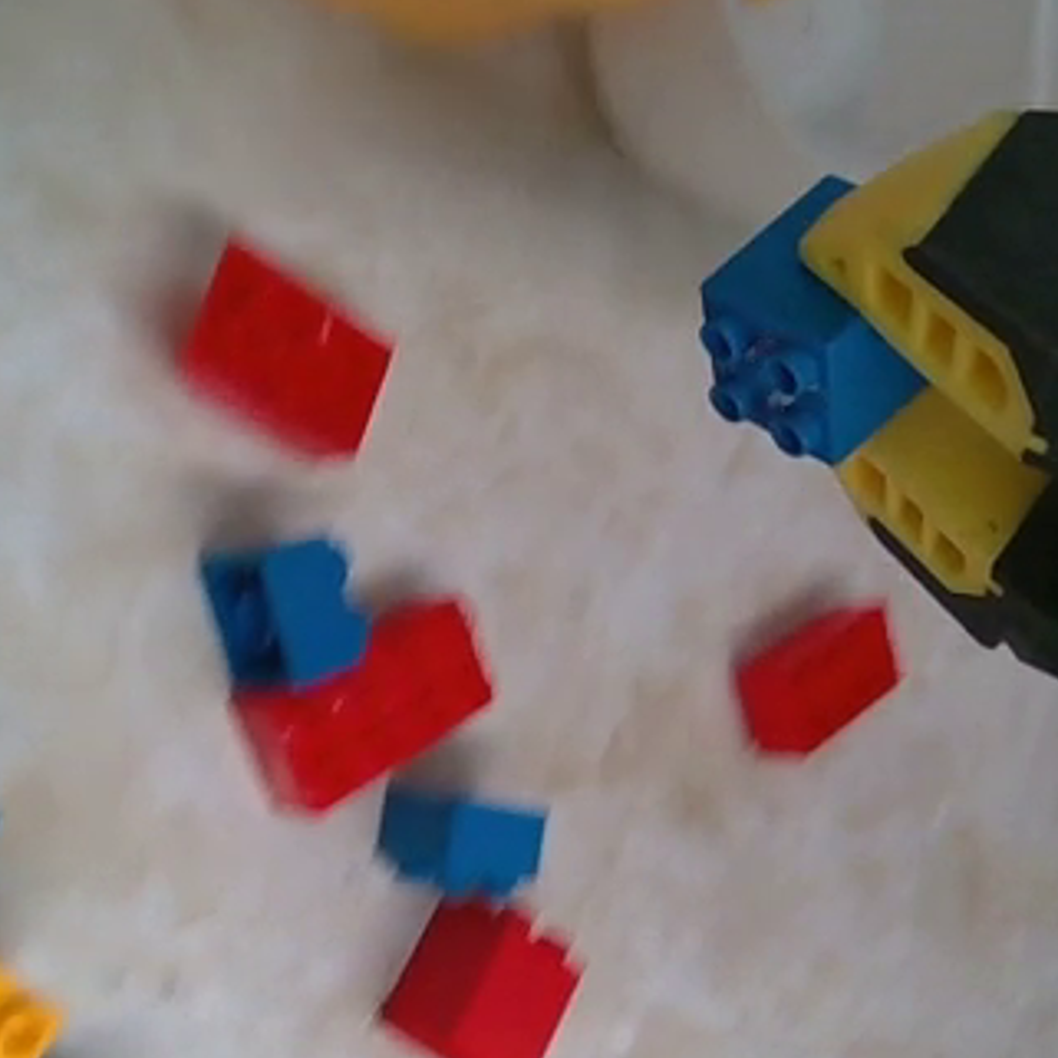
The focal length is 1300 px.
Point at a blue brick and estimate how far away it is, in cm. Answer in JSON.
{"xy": [291, 631], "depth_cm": 29.1}
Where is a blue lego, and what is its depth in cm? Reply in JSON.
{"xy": [802, 367], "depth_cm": 23.6}
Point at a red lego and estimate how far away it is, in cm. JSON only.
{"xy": [275, 351], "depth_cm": 29.8}
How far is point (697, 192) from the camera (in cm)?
40.4
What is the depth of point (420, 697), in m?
0.328
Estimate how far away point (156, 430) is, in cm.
30.2
